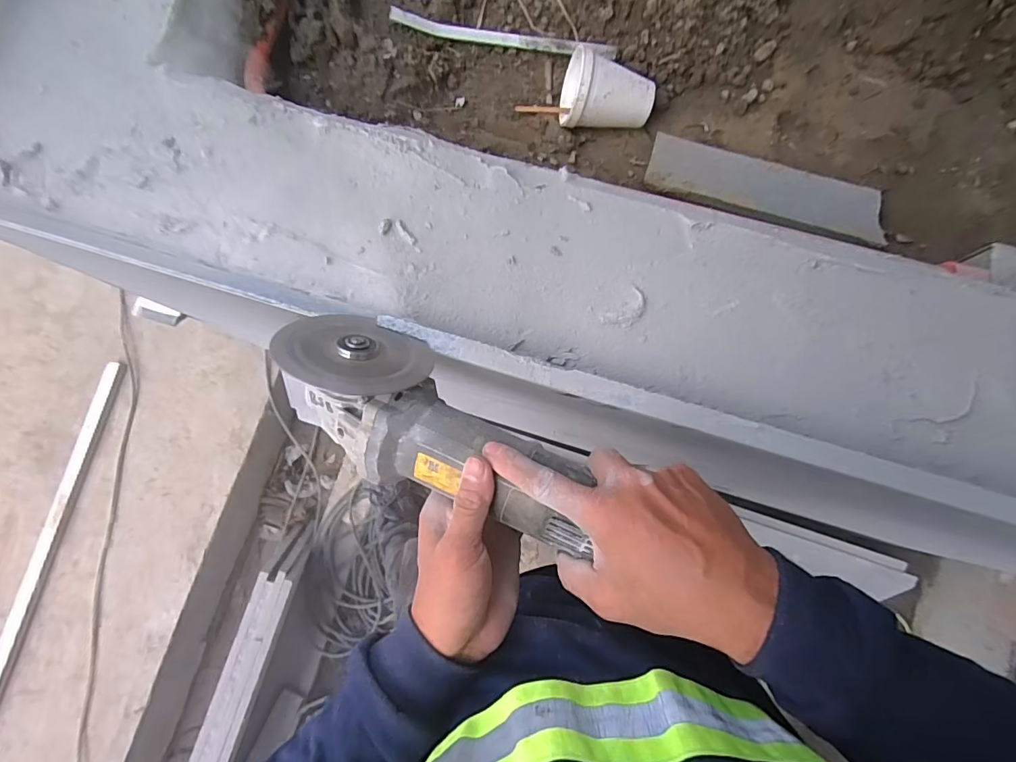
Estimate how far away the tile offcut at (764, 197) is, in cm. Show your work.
Edges: (650, 158), (880, 219)
Physical span ≈ 26.3 cm
Span in pixels = √((880 − 650)² + (219 − 158)²) = 238 px
Focal length ≈ 480 px
Distance from the camera = focal length × physical span ÷ span in pixels = 480 × 26.3 ÷ 238 = 53.0 cm
